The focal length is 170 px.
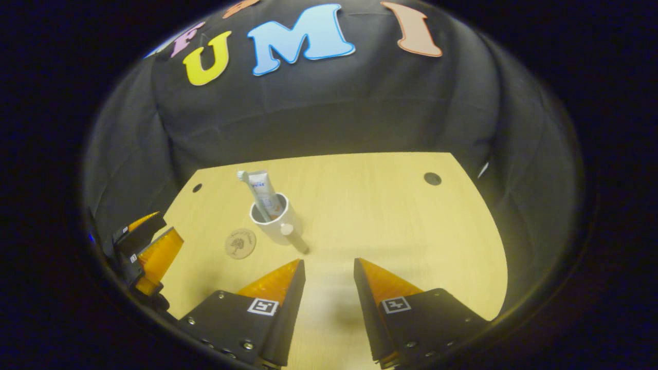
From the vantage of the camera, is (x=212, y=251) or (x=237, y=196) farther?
(x=237, y=196)

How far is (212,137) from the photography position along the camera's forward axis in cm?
57.2

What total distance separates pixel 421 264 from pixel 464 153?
21.73 inches

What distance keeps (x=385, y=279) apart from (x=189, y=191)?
799 mm

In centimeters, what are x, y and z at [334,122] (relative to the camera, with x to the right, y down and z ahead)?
(1.6, -24.3, 49.1)

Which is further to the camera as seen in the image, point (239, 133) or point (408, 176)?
point (239, 133)

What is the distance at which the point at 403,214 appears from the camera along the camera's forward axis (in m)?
0.35

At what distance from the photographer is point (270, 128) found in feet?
1.74

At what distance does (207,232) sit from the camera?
0.37 metres

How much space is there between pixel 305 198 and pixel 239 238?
0.702ft

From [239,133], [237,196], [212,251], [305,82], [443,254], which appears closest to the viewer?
[443,254]

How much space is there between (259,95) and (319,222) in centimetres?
50.4

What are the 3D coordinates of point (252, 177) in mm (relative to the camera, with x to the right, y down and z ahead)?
(-129, -23, 252)

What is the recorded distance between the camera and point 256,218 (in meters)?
0.29

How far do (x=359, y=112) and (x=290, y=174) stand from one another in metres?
0.32

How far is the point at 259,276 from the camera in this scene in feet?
0.92

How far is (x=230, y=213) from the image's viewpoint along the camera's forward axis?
0.42 metres

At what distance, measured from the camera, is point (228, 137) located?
571mm

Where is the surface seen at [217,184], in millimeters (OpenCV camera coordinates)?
(-445, -22, 541)

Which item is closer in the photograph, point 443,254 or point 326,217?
point 443,254

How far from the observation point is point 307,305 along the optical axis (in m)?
0.23

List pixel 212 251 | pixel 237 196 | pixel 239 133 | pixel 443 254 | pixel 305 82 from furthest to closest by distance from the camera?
1. pixel 239 133
2. pixel 237 196
3. pixel 305 82
4. pixel 212 251
5. pixel 443 254

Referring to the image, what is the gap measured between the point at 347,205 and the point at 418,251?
8.13 inches
